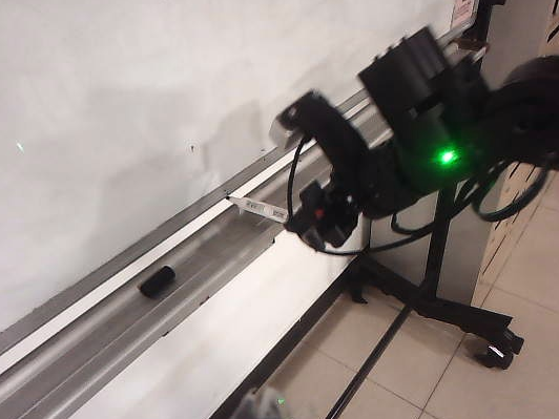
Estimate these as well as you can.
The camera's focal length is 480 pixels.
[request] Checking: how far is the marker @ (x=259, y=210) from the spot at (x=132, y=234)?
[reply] 13.6 centimeters.
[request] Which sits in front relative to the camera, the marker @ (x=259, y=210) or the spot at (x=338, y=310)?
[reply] The marker @ (x=259, y=210).
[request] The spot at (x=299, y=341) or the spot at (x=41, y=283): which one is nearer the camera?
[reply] The spot at (x=41, y=283).
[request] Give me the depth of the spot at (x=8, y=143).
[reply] 32.9 centimeters.
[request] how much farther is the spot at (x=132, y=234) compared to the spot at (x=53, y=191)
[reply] 8.0 centimeters.
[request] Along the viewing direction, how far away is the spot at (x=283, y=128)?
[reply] 42.0 centimeters.
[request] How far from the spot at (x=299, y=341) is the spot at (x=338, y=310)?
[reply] 19.1 centimeters.
